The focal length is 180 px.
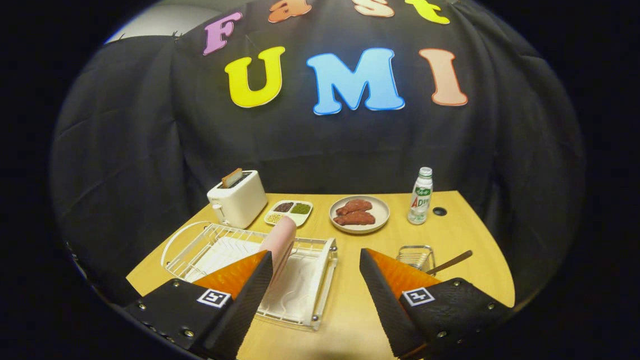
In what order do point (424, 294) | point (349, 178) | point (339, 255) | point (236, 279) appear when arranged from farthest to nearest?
point (349, 178), point (339, 255), point (236, 279), point (424, 294)

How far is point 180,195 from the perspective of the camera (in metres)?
0.825

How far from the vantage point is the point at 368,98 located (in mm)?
583

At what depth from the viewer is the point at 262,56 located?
546mm

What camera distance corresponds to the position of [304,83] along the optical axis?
58.9 cm

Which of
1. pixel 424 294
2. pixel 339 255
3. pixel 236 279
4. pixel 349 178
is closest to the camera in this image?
pixel 424 294

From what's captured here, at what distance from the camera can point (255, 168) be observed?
0.776 m

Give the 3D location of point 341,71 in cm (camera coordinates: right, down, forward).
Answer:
(7.8, -44.5, 55.0)

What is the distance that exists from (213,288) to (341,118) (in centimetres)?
66.1

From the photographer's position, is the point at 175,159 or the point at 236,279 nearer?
the point at 236,279

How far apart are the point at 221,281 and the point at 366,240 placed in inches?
16.71

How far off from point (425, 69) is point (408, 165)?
45.0 centimetres

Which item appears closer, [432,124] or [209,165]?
[432,124]

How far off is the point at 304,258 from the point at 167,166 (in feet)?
2.956

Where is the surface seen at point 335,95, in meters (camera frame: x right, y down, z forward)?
(0.054, -0.349, 0.595)

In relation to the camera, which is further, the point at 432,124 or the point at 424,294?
the point at 432,124

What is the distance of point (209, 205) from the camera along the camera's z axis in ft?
2.356

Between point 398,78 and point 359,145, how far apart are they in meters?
0.335

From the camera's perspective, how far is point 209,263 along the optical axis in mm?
393

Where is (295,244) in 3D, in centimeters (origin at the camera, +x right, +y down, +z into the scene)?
(-6.5, 19.7, 46.4)

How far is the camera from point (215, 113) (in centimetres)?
68.1

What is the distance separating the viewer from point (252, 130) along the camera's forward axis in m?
0.697

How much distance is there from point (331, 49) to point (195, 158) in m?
0.867
